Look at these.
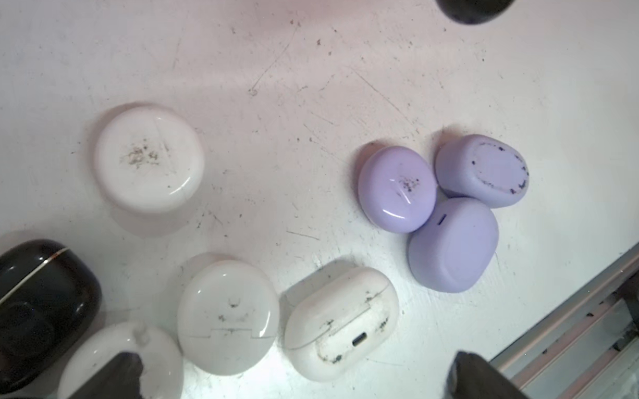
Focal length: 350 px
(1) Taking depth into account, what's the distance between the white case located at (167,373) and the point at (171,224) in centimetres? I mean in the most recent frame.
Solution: 6.3
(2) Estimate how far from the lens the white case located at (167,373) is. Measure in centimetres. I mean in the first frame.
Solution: 15.4
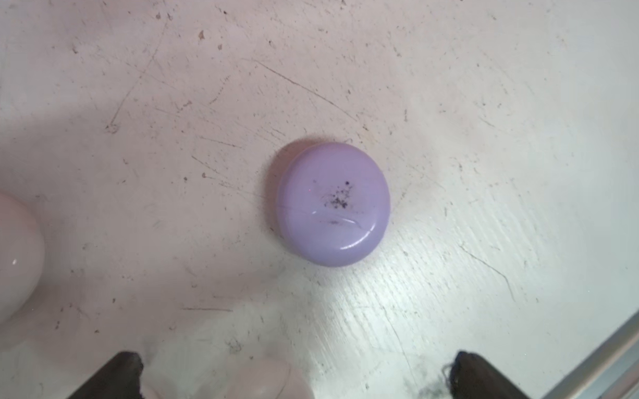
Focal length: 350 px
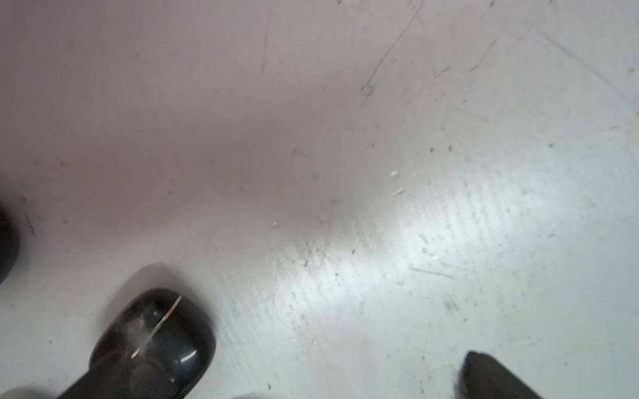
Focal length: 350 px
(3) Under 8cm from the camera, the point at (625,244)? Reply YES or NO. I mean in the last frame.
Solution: NO
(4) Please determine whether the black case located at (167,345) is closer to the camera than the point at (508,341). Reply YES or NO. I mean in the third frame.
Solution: YES
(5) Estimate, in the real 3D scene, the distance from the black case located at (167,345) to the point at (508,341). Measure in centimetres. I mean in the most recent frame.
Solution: 15.4
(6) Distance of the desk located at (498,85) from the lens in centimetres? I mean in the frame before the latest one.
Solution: 18.4
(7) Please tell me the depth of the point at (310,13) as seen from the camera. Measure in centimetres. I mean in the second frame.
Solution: 16.3
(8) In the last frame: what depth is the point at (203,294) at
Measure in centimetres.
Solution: 16.4
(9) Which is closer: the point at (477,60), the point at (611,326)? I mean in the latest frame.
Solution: point at (477,60)
